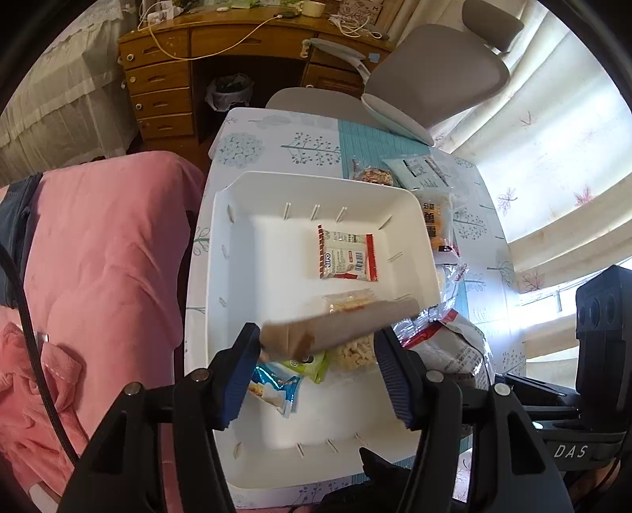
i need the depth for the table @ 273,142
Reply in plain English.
I'd say 37.4 centimeters.
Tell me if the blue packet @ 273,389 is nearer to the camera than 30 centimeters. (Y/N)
Y
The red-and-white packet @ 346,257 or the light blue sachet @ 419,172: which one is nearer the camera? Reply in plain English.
That would be the red-and-white packet.
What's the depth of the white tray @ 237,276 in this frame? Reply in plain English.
Looks like 28.7 centimeters.
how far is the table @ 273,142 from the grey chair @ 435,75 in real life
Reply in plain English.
Roughly 57.5 centimeters in a straight line.
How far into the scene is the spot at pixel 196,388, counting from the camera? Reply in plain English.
6.8 centimeters, roughly.
